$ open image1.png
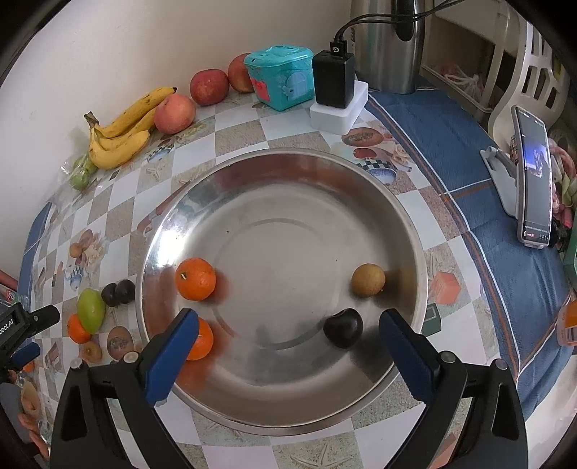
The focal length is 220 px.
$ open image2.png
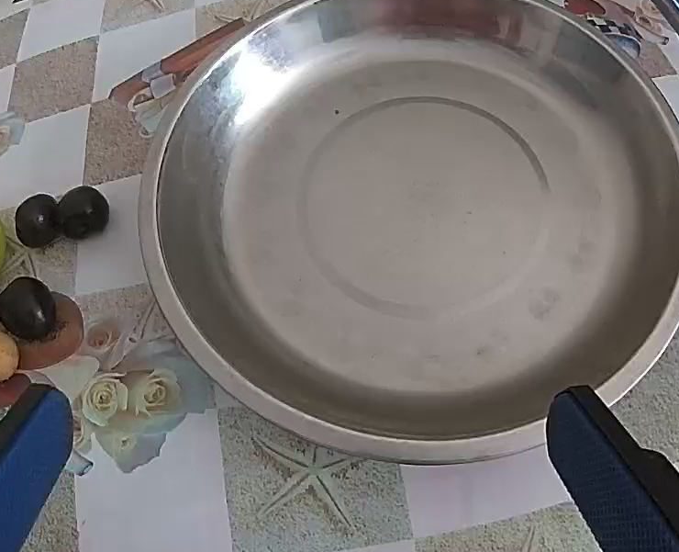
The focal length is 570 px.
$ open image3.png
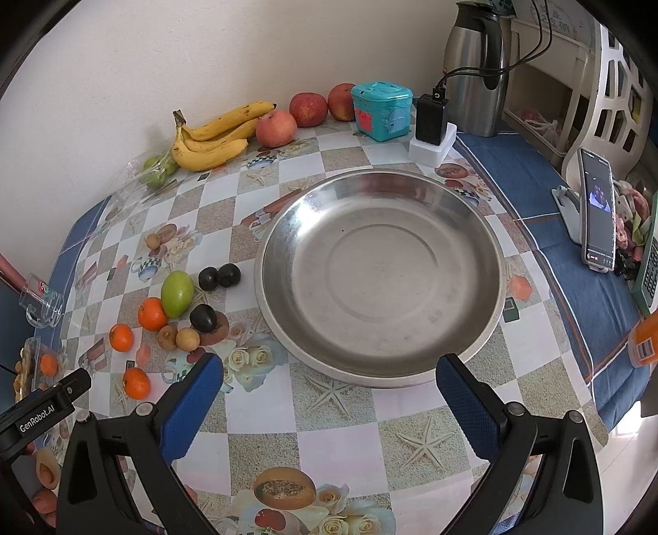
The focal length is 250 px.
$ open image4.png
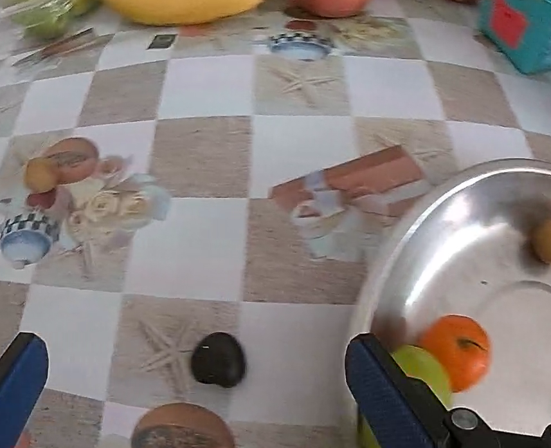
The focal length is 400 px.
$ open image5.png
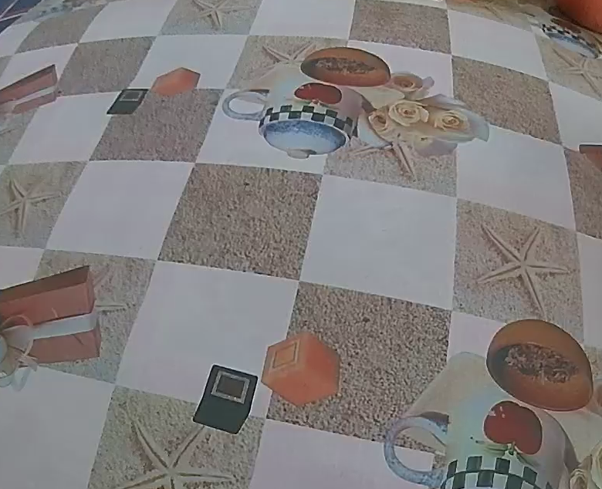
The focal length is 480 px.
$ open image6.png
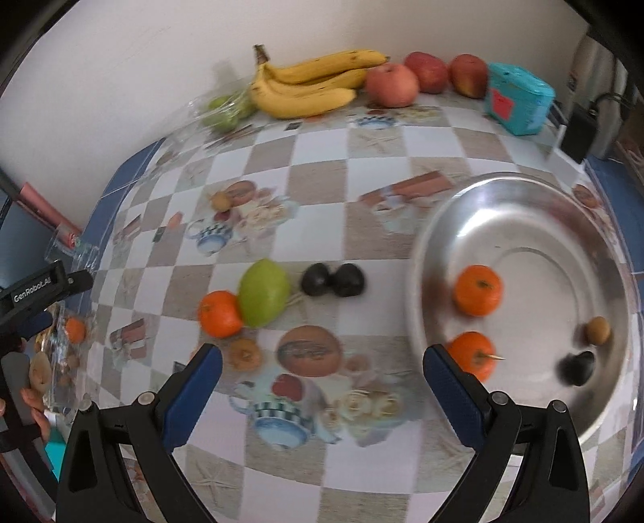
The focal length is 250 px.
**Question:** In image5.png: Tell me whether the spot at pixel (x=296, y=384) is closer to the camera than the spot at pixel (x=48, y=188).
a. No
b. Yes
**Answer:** b

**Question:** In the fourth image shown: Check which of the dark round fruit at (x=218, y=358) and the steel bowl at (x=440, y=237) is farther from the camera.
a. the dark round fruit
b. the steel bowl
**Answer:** b

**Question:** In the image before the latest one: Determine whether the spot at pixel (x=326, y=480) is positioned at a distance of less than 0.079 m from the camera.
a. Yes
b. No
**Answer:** b

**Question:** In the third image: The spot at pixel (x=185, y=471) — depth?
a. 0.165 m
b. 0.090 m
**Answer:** a

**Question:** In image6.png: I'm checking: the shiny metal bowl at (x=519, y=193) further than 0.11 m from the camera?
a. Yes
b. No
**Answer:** a

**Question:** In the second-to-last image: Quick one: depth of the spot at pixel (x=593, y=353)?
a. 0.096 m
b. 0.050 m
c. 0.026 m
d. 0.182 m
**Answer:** d

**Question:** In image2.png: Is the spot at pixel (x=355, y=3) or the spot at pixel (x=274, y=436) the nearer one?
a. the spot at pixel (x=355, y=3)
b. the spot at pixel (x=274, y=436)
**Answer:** b

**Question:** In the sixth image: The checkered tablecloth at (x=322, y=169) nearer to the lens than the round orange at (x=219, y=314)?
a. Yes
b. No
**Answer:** b

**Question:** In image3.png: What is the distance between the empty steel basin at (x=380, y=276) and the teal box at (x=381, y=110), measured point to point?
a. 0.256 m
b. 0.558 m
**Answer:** a

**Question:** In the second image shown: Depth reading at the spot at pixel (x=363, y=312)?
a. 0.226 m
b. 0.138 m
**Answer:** a

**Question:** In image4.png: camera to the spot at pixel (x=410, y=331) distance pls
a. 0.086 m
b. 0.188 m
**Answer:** b

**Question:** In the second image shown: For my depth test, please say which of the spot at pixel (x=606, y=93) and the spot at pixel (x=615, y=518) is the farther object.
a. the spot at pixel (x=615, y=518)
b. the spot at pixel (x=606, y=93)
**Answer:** b

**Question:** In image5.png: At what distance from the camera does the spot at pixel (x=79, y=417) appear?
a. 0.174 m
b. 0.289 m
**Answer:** a

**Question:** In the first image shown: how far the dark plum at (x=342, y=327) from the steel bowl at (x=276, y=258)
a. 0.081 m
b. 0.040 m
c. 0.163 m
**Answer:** a

